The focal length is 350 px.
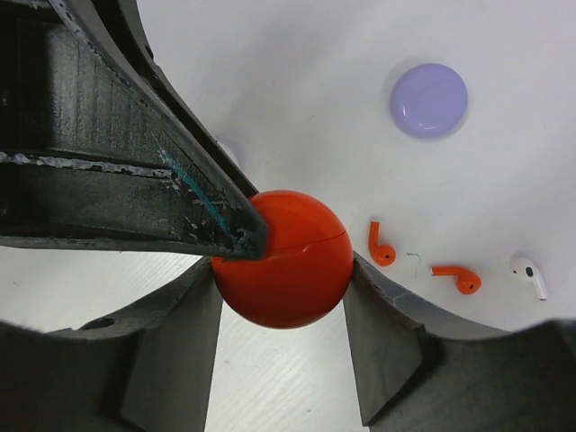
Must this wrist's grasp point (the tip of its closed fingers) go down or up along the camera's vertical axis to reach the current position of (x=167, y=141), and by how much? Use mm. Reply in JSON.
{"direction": "up", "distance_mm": 38}

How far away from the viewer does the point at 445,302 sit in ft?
0.794

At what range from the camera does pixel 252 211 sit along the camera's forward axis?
0.350 ft

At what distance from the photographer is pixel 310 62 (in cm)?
25.6

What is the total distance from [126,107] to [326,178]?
6.88 inches

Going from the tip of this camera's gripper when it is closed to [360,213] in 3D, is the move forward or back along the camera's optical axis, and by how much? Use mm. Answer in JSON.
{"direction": "forward", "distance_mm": 101}

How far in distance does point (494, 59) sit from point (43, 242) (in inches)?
10.91

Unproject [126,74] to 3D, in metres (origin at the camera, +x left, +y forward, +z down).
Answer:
(0.042, 0.090, -0.037)

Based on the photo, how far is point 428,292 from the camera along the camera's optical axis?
244 mm

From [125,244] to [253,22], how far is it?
0.733 ft

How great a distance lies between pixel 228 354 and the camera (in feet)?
0.867

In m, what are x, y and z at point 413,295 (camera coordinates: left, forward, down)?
(-0.034, 0.096, 0.021)

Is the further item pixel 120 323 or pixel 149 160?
pixel 149 160

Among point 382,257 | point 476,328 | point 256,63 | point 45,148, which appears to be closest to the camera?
point 476,328

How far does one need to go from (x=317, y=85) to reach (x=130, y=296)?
0.216m

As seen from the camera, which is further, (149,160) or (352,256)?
(352,256)

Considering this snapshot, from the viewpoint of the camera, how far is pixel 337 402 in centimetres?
25.3

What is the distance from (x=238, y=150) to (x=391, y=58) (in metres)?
0.128

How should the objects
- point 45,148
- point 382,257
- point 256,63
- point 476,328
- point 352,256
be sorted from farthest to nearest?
point 256,63
point 382,257
point 352,256
point 45,148
point 476,328

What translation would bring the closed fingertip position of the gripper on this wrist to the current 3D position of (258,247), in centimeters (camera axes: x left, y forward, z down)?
(0.7, -4.0, -0.7)

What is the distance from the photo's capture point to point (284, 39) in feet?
0.849

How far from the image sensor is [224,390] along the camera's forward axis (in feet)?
0.869

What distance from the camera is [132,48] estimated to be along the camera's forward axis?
112 millimetres

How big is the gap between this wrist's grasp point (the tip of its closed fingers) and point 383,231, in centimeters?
12.1

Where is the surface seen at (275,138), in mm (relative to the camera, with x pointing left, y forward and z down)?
(9, 260, -58)

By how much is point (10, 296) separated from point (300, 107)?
285mm

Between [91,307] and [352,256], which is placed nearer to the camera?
[352,256]
